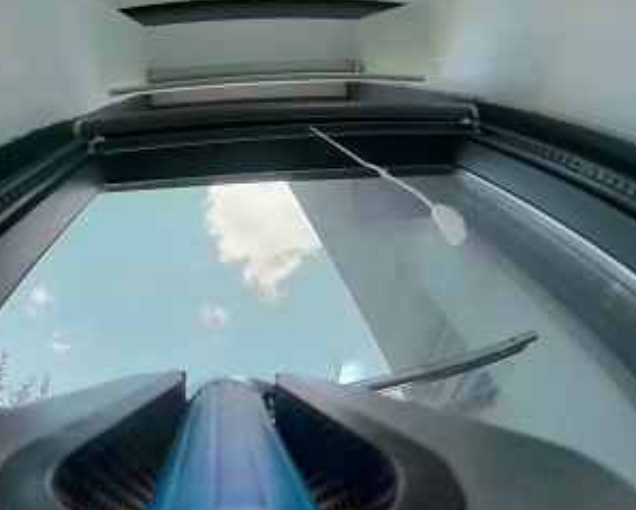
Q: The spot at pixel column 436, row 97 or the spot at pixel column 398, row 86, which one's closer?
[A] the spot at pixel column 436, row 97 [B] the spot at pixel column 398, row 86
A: A
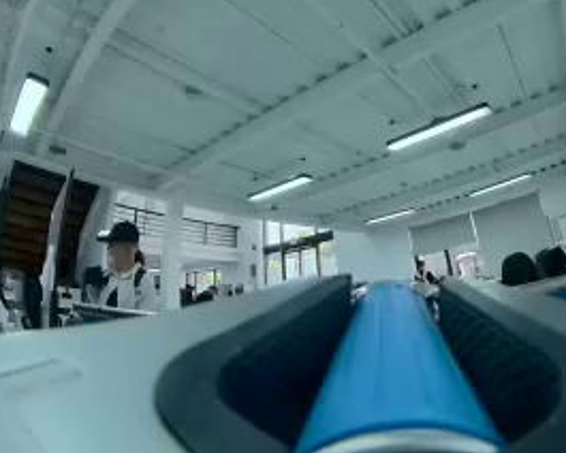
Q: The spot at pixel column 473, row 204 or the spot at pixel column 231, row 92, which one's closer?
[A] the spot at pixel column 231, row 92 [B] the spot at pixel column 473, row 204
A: A
